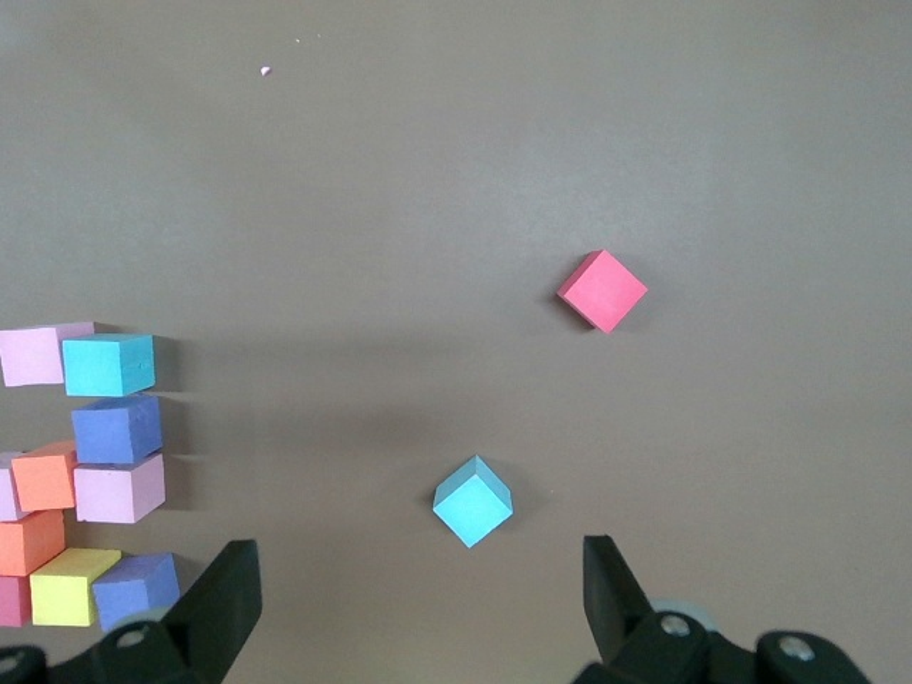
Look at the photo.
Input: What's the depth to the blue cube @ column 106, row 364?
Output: approximately 561 millimetres
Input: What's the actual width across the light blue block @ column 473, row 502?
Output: approximately 73 millimetres
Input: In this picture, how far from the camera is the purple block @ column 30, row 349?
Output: approximately 561 millimetres
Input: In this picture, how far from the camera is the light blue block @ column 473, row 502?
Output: approximately 573 millimetres
